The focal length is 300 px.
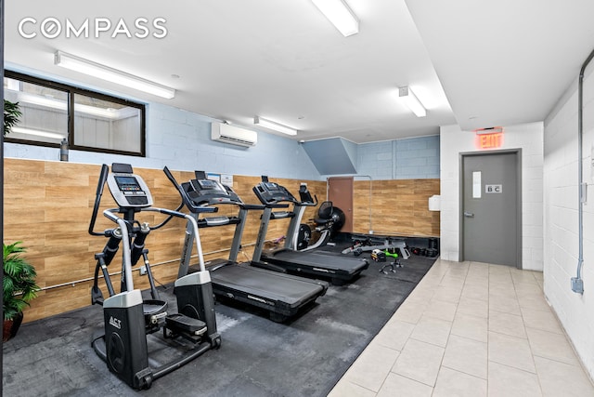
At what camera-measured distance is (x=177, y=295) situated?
2.99 metres

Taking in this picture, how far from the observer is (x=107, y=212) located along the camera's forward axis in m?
2.84

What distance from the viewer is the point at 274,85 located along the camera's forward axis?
13.3 feet

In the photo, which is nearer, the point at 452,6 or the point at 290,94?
the point at 452,6

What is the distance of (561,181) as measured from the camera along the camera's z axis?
3326 mm

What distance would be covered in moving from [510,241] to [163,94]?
6409mm

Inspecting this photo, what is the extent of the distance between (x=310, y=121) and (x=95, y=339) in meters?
4.67

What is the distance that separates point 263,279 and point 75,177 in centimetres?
265

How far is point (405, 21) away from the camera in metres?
2.59

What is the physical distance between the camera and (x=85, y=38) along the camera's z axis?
2.89 m

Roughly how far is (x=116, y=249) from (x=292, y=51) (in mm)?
2632

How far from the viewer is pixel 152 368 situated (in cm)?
248

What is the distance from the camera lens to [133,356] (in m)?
2.24

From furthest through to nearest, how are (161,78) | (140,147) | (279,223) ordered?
(279,223) → (140,147) → (161,78)

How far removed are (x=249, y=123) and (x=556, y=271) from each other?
5.22m

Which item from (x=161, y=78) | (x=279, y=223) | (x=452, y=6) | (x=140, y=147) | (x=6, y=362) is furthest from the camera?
(x=279, y=223)

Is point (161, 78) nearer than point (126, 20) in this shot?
No

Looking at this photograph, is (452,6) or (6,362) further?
(6,362)

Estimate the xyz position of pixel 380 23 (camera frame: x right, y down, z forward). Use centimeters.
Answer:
(71, -150, 262)

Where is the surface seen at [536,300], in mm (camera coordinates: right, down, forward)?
(3063, 1303, 3883)

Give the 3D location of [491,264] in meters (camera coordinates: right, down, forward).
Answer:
(3.71, 1.26, 5.80)

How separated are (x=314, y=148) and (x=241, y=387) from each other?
6332mm

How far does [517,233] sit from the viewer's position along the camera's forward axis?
5.54m
